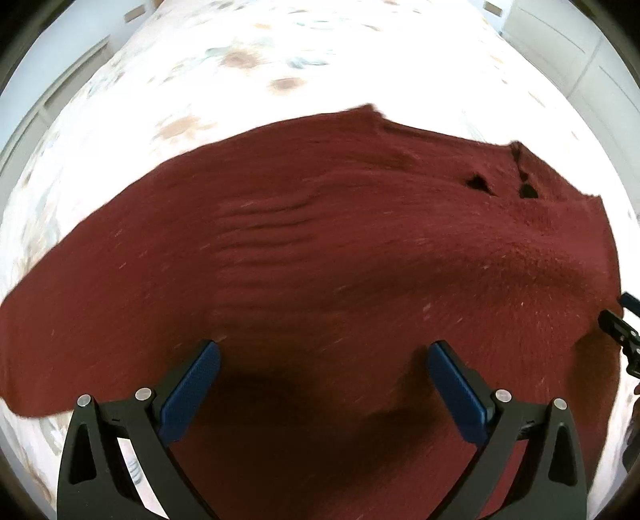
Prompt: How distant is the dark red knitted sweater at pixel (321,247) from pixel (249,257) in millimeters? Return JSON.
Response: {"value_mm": 40}

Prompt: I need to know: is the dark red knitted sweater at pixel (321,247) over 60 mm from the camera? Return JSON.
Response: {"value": true}

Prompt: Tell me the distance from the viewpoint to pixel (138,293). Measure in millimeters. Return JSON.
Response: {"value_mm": 121}

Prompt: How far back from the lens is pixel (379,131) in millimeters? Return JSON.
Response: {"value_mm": 157}

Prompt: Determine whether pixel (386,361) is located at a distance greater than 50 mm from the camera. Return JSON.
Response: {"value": true}

